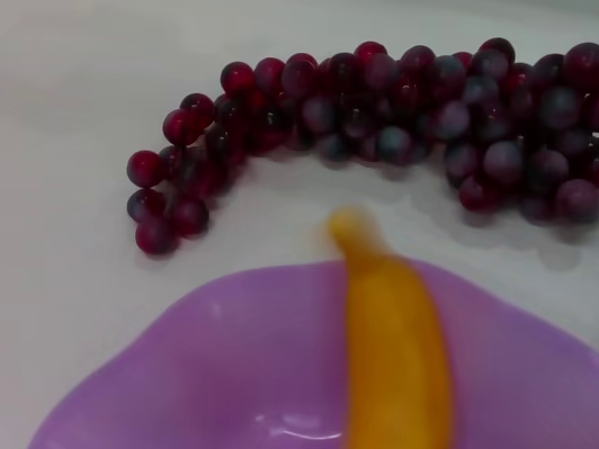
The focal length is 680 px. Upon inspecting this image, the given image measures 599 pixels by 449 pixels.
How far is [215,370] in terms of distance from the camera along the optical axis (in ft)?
0.951

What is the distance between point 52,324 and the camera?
1.149ft

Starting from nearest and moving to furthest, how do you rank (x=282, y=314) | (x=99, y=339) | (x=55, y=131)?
(x=282, y=314)
(x=99, y=339)
(x=55, y=131)

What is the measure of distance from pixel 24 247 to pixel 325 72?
19.0 cm

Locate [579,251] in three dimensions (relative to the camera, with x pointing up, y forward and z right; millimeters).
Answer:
(-13, 345, 140)

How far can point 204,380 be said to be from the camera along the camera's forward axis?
289mm

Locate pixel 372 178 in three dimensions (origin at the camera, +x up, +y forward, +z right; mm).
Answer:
(26, 385, 41)

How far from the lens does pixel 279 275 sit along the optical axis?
29.3 cm

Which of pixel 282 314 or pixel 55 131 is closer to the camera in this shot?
pixel 282 314

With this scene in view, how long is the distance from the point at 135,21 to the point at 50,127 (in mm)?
104

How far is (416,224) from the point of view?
36.4 cm

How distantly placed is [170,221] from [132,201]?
0.91 inches

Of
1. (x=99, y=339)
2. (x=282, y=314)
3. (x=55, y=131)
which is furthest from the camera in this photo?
(x=55, y=131)

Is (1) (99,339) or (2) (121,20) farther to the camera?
(2) (121,20)

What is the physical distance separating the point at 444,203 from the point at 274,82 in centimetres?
11.5

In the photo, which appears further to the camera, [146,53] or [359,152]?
[146,53]

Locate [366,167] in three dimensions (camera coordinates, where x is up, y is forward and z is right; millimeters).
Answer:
(33, 390, 38)

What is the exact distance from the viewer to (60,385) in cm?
33.1

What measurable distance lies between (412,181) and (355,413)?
0.150m

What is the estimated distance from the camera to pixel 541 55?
42.7 centimetres

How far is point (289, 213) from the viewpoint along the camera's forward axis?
0.377 metres

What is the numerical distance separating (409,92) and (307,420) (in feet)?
0.559

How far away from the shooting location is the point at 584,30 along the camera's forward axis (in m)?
0.436
